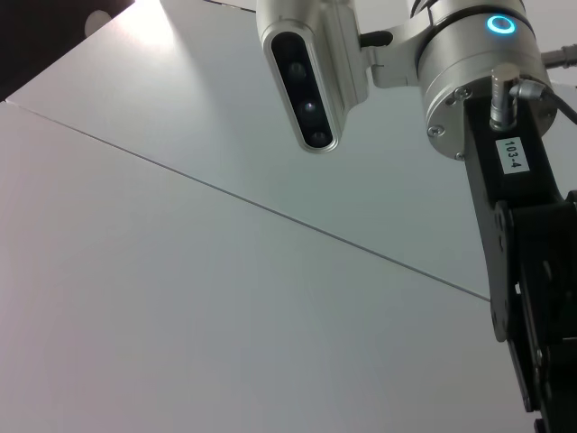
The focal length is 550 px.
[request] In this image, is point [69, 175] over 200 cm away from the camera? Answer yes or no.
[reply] no
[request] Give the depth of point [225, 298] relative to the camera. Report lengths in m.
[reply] It's about 0.581 m away.
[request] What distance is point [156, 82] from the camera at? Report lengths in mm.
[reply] The depth is 855 mm.
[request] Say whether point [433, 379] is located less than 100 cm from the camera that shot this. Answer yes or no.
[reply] yes
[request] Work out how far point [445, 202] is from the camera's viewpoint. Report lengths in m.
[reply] 0.628 m, roughly.
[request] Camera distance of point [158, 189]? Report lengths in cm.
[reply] Approximately 70.0 cm.
